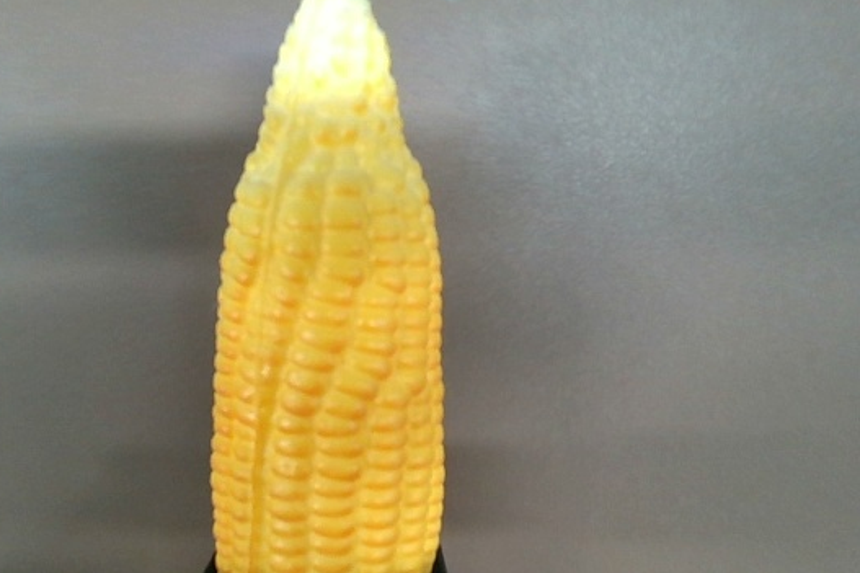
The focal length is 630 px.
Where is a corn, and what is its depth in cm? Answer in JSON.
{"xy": [328, 384], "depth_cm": 10.6}
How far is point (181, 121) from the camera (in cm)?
16.4
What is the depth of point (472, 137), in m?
0.162
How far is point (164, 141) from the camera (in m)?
0.166
